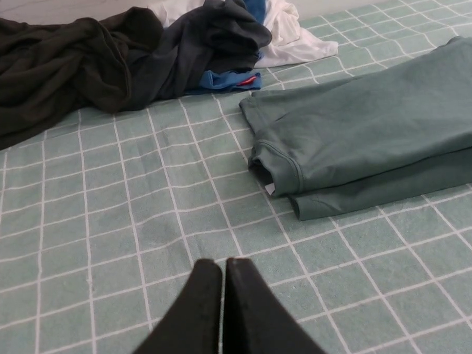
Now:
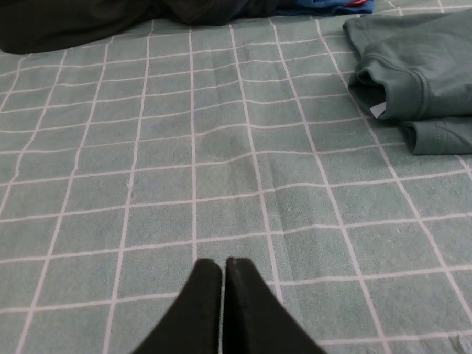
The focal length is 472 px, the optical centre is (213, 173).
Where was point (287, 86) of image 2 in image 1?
[202, 167]
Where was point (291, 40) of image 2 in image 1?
[199, 121]
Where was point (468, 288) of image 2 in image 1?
[342, 324]
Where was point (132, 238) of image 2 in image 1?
[101, 328]
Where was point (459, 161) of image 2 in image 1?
[331, 222]
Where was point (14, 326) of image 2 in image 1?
out of view
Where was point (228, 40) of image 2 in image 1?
[148, 126]
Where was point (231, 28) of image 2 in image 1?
[149, 113]
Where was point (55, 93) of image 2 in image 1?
[5, 198]
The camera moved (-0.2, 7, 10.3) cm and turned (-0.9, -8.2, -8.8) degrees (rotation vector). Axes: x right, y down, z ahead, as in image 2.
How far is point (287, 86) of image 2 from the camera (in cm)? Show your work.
In image 1: (202, 167)
Lens distortion: small
Without the rotation = (202, 167) rotated by (0.9, 8.2, 8.8) degrees = (271, 163)
Parallax in y = 163 - 86 = 77 px
Pixels from centre = 163 - 173 = -10 px
Depth = (focal length × move down - pixels from centre × move ahead) / parallax = (472 × 7 - (-10) × 10.3) / 77 = (3304 - (-103)) / 77 = 3407 / 77 = 44.2 cm
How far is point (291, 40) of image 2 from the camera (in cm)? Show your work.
In image 1: (199, 121)
Lens distortion: small
Without the rotation = (199, 121) rotated by (0.9, 8.2, 8.8) degrees = (275, 117)
Parallax in y = 117 - 40 = 77 px
Pixels from centre = 117 - 173 = -56 px
Depth = (focal length × move down - pixels from centre × move ahead) / parallax = (472 × 7 - (-56) × 10.3) / 77 = (3304 - (-576.8)) / 77 = 3880.8 / 77 = 50.4 cm
